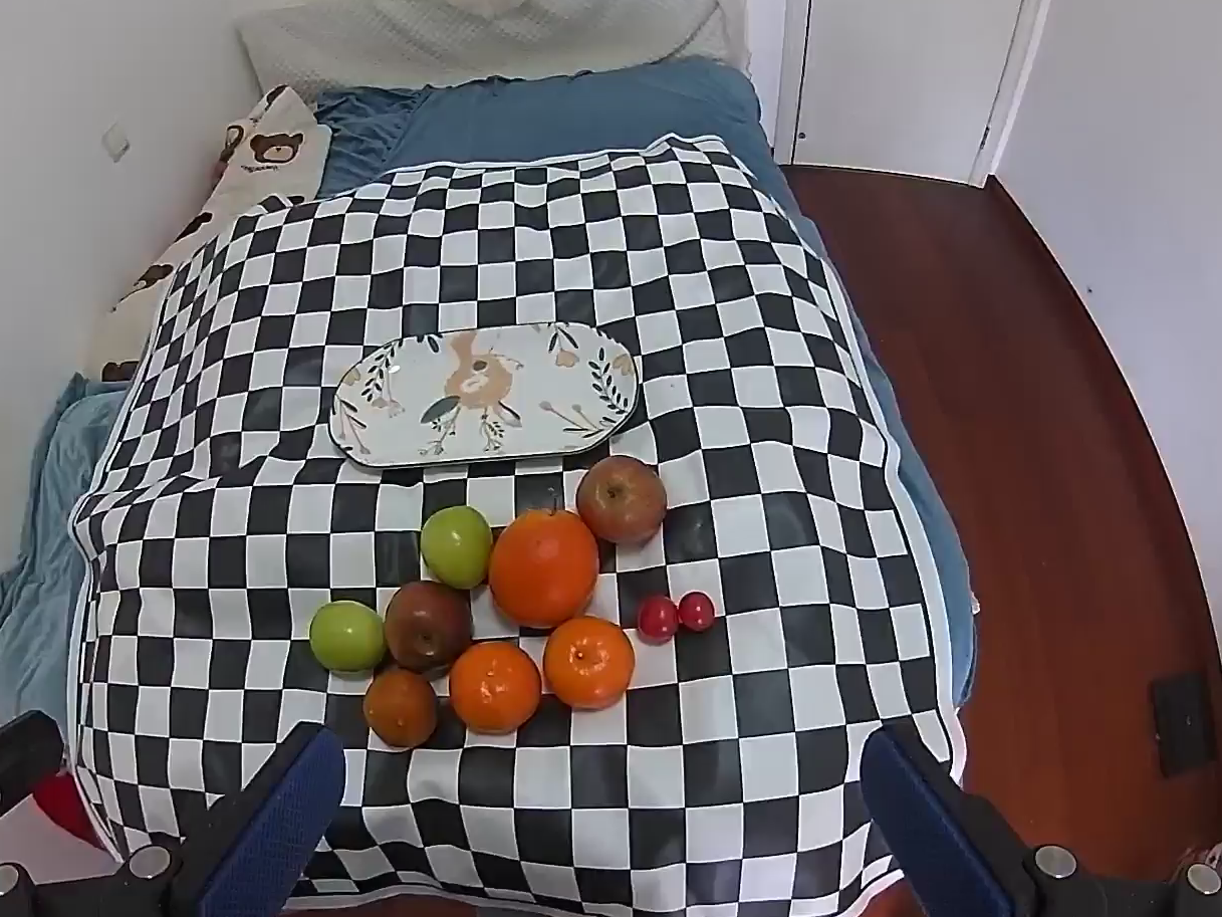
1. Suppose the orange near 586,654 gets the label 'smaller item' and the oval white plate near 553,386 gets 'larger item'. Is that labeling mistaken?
no
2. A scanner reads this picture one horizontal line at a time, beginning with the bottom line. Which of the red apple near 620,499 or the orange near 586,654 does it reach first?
the orange
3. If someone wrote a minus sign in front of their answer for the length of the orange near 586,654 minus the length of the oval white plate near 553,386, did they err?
no
